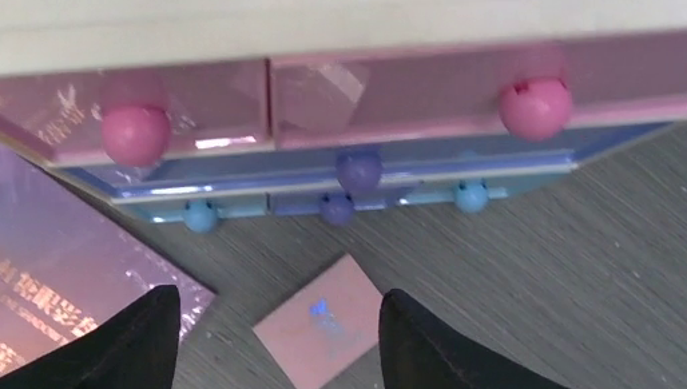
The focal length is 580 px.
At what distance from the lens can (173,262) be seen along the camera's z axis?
13.44 inches

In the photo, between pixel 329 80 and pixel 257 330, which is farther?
pixel 257 330

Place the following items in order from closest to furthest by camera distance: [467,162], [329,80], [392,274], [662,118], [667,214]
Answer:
[329,80] → [662,118] → [467,162] → [392,274] → [667,214]

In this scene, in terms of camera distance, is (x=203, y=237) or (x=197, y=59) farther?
(x=203, y=237)

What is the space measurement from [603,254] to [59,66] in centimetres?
34.6

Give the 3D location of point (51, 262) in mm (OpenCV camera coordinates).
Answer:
(-172, 40, 323)

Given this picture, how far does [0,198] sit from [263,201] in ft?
0.524

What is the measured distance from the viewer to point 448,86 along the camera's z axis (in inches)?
6.20

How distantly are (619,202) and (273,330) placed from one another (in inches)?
9.12

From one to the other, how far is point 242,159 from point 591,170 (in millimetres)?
250

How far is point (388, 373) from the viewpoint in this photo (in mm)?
133

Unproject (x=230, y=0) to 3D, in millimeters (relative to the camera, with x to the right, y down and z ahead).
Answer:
(-24, -40, 121)

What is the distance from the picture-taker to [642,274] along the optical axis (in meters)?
0.375

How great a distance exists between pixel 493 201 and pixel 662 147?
11.6 cm

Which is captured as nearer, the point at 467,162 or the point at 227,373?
the point at 467,162

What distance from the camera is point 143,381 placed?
0.106 m

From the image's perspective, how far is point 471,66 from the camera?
0.142 meters

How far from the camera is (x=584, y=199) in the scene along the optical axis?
0.379 m

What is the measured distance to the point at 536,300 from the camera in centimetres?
36.5

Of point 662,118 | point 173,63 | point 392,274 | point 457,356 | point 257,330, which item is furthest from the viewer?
point 392,274

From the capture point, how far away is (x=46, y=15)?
11.5 cm

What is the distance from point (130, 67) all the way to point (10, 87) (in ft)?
0.092

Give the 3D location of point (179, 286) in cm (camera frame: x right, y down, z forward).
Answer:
(-9.8, 5.5, 33.3)
